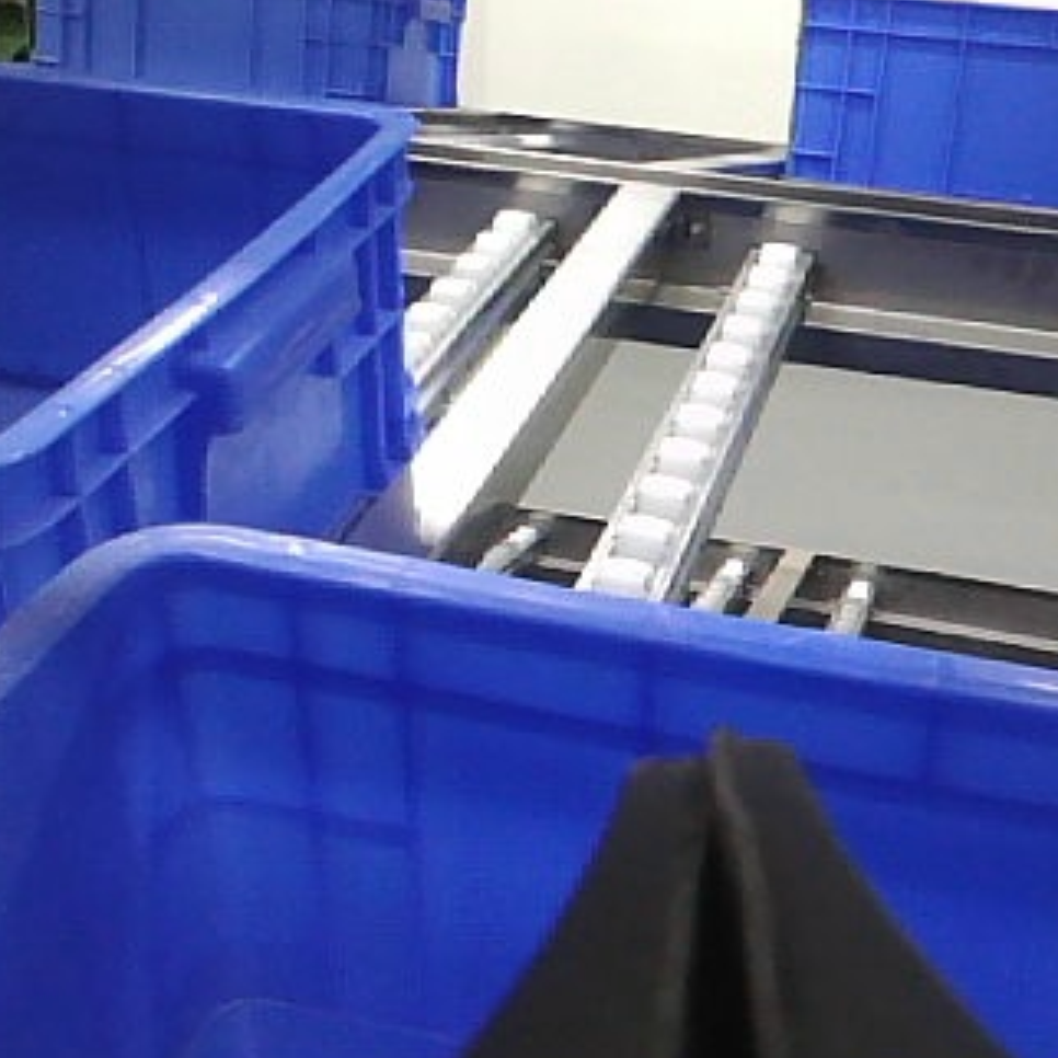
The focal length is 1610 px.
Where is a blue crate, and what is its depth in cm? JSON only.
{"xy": [123, 11], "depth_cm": 182.9}
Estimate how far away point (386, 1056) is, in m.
0.472
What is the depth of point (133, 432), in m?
0.513
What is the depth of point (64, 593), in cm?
39.7
